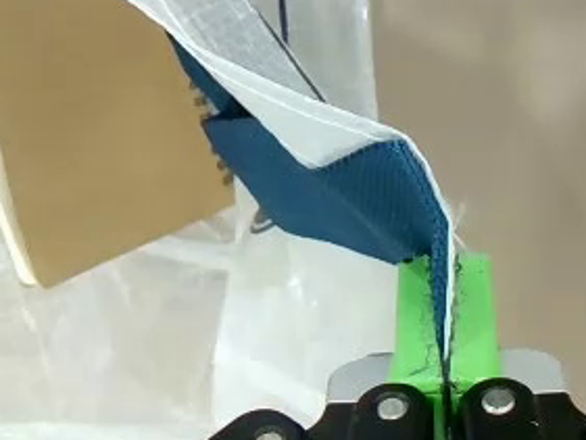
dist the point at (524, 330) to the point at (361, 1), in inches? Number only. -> 7.1
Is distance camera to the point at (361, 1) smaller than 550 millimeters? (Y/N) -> Y
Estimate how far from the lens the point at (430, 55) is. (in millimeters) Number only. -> 351
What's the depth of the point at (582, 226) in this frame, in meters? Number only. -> 0.340
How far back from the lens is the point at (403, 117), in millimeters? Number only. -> 359
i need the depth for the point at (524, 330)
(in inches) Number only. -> 14.0
